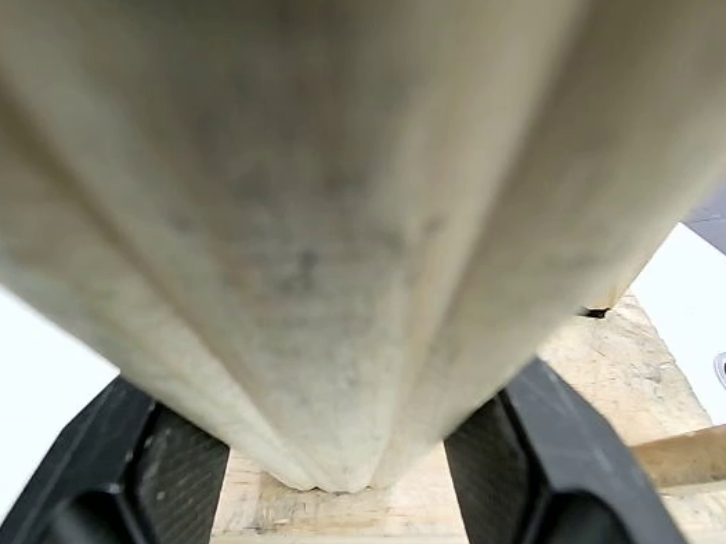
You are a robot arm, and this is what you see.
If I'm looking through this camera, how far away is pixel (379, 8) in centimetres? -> 2.9 centimeters
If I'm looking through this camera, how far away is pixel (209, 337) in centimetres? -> 5.2 centimeters
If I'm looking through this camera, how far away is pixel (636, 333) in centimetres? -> 21.9 centimeters
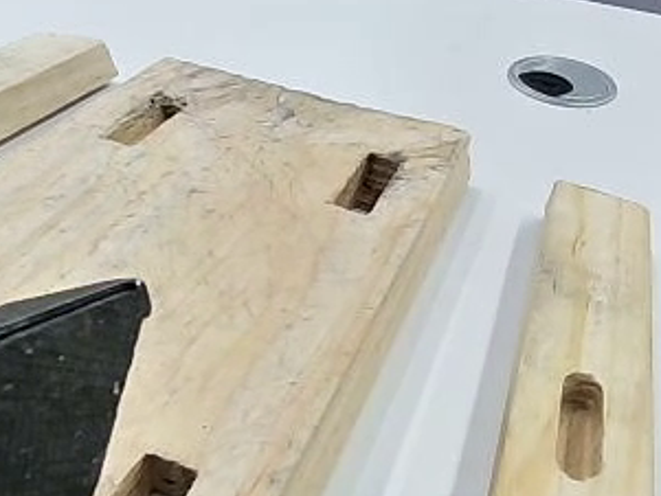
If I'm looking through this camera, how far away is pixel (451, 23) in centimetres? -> 39.9 centimeters
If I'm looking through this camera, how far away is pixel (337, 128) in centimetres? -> 25.3 centimeters
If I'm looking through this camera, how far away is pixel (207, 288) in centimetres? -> 18.6 centimeters
